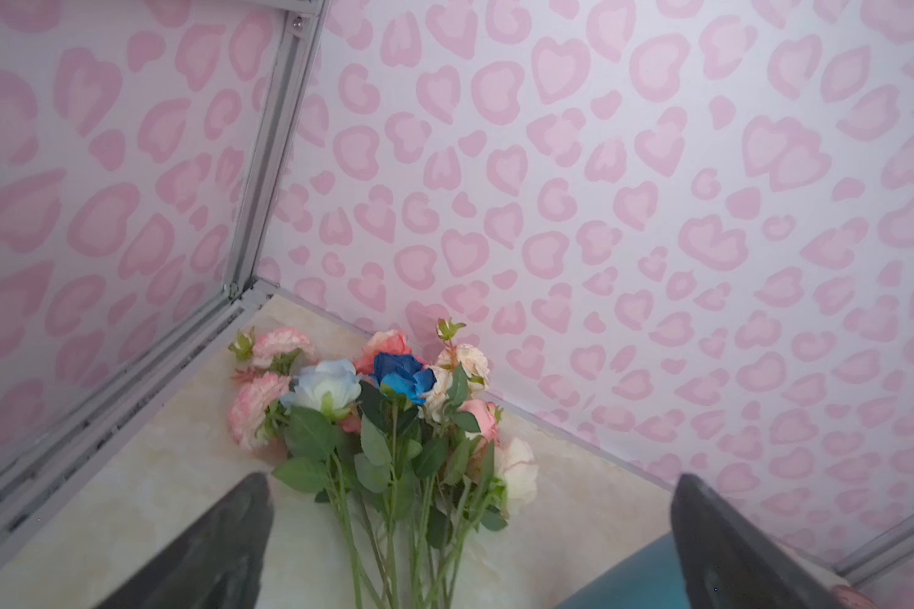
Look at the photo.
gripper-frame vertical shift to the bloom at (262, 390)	22 centimetres down
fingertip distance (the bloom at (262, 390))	41 centimetres
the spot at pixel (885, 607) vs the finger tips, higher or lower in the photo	lower
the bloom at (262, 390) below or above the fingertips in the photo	above
